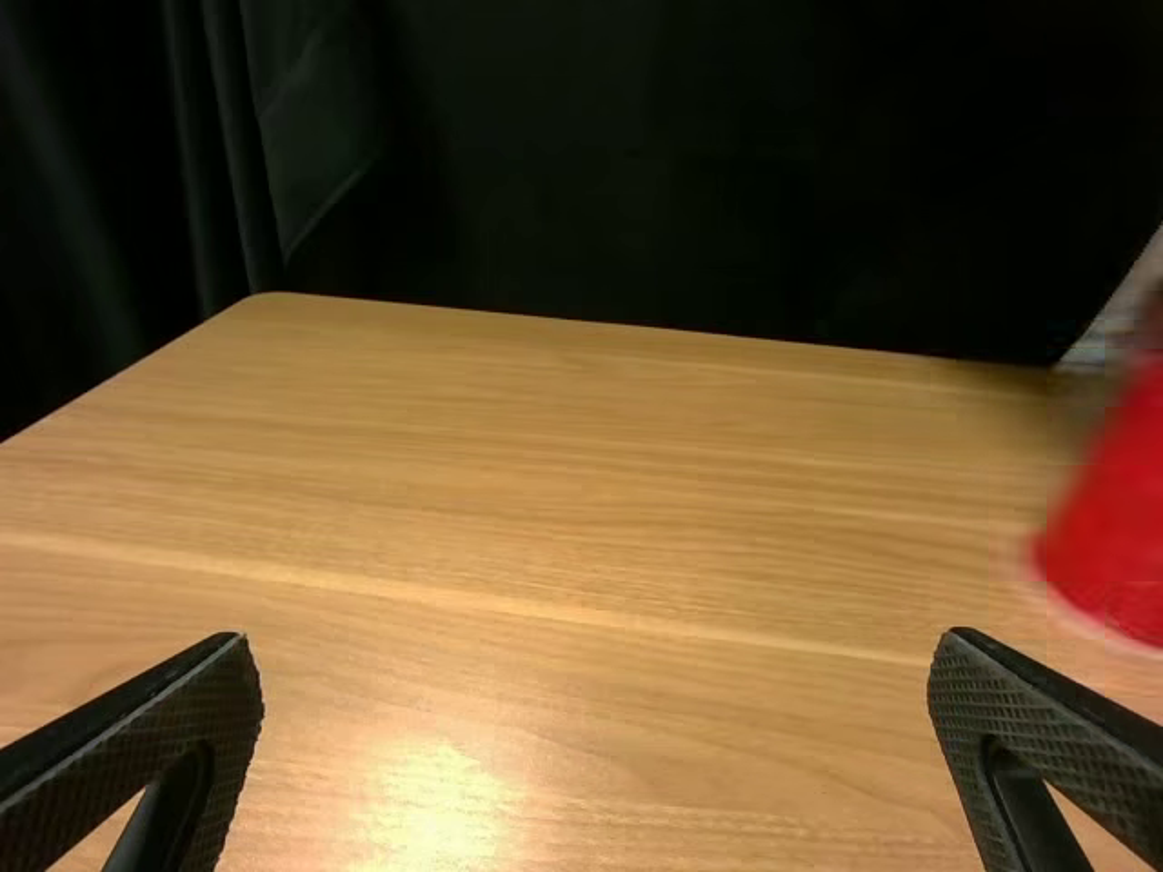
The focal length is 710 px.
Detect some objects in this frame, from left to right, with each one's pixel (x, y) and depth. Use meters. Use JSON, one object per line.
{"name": "black curtain", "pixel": [974, 180], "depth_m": 0.620}
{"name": "red cup", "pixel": [1102, 549], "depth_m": 0.325}

